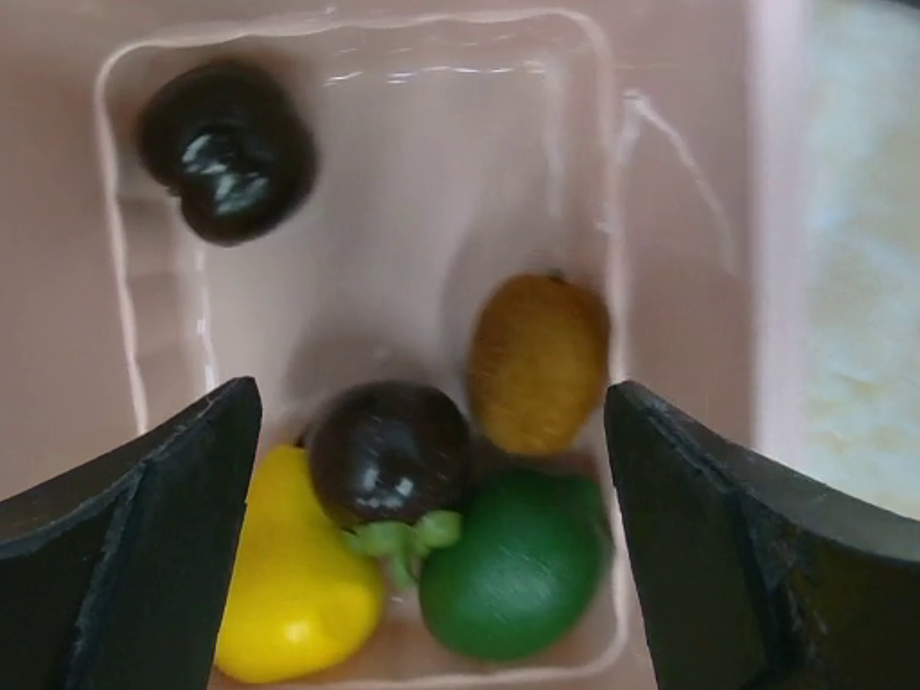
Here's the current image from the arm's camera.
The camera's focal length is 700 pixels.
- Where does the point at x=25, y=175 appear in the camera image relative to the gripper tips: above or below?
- The point at x=25, y=175 appears above the gripper tips in the camera image.
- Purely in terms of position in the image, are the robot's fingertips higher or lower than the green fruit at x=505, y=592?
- The robot's fingertips are higher in the image.
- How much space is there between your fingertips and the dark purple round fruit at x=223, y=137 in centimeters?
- Estimated at 14.1 cm.
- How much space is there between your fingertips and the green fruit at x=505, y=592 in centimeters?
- Estimated at 13.9 cm.
